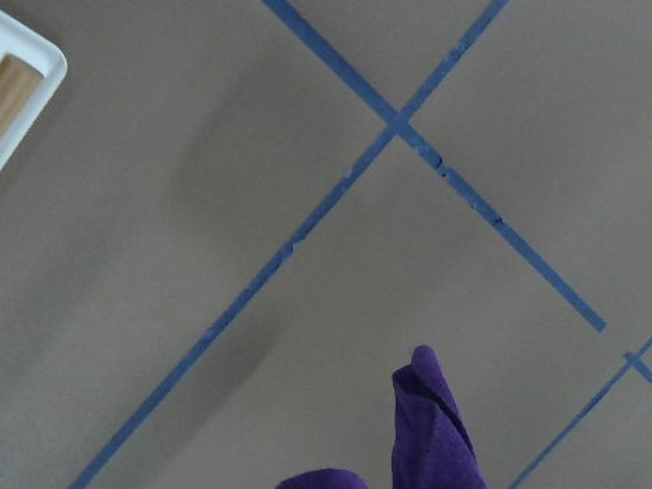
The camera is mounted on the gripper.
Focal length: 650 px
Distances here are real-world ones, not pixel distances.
How far would I have to move to get from point [179, 223] to point [585, 174] in a straight line? Tell me briefly.

I get 317mm.

What is the distance between the camera and point [179, 223]? Tell me briefly.

Maybe 390mm.

does point [244, 200] exceed 300mm in distance from the camera

Yes

Any idea how far point [42, 402] is from point [326, 100]? Tell me briefly.

Approximately 257mm.

For the log: distance between point [244, 200] and point [44, 285]? Tell me briefly.

The distance is about 127mm.

Check whether point [585, 174] lies at a greater depth than point [393, 33].

Yes

So how far away from us is point [42, 402] in this picture? Tell me briefly.

Somewhere near 405mm.

